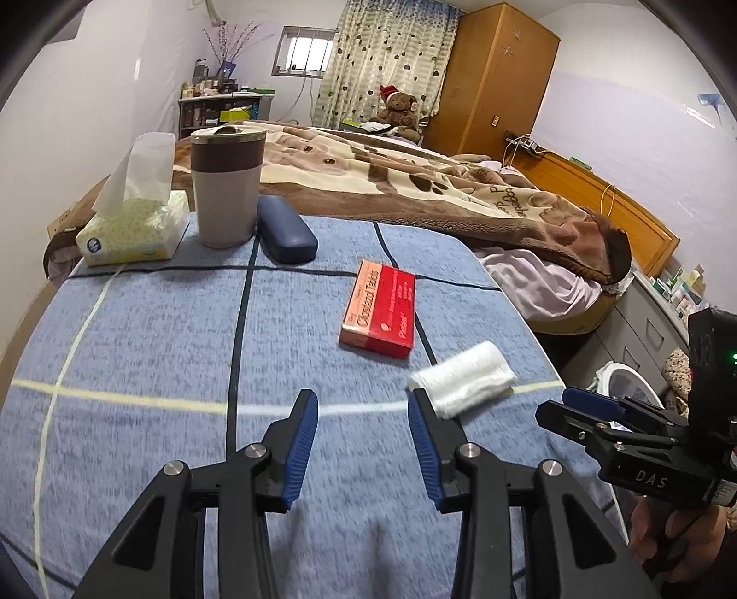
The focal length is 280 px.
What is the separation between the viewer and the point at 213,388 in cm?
17.5

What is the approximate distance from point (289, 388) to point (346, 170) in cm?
79.3

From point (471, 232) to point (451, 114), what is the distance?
196.9 centimetres

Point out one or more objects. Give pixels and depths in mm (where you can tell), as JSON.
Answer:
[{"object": "brown blanket", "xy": [414, 184], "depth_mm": 816}, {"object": "dark blue glasses case", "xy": [286, 231]}, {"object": "teddy bear", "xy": [400, 108], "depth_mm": 1956}, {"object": "brown band", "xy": [228, 157]}, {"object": "yellow tissue pack", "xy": [136, 227], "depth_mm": 215}]

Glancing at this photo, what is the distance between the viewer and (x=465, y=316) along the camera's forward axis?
29.8 cm

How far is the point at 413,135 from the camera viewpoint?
6.781 feet

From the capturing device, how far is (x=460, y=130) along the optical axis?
1.657 metres

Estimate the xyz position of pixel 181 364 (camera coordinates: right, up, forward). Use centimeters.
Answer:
(-13.8, -3.1, 18.0)

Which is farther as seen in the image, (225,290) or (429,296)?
(429,296)

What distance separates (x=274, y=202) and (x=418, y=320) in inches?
9.89

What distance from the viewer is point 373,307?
9.81 inches

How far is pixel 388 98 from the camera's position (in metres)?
1.922

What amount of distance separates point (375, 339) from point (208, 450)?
0.488ft

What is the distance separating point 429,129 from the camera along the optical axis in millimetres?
2127

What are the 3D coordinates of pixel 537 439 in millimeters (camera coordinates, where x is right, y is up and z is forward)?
(152, -103, 201)

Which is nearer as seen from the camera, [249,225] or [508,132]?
[249,225]

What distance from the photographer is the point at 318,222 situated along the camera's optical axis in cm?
37.4

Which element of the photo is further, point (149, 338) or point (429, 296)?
point (429, 296)
